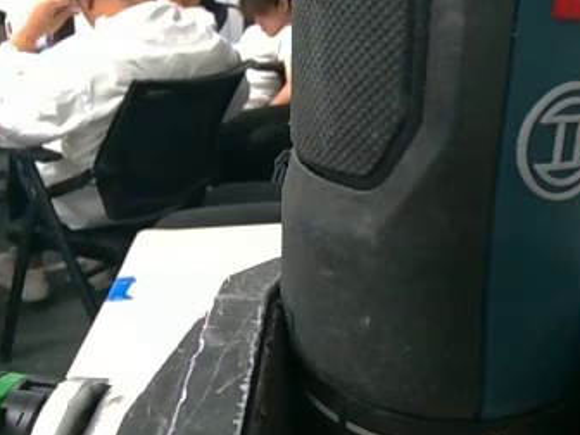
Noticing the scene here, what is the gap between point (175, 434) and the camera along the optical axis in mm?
63

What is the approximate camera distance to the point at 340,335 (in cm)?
7.0

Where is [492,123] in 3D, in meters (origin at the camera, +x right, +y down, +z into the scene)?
(0.018, -0.008, 0.058)

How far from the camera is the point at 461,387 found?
6.7cm

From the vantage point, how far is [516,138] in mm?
58

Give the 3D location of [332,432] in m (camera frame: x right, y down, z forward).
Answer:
(0.005, 0.024, 0.075)

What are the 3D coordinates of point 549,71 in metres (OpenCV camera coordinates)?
(0.023, -0.013, 0.057)

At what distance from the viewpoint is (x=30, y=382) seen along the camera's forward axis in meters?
0.27

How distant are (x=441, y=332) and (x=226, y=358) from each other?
0.069 ft

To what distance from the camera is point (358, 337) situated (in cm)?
6.9

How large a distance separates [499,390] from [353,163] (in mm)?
28

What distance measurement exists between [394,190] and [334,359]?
2.0 cm

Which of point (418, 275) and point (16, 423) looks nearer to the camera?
point (418, 275)

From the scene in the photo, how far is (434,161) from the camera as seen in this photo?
0.196 feet

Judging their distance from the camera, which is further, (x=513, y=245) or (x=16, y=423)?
(x=16, y=423)

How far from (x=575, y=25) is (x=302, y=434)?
53 mm

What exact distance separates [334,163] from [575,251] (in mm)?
26

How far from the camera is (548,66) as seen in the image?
0.06 meters

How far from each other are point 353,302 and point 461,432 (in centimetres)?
1.8

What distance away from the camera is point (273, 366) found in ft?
0.23
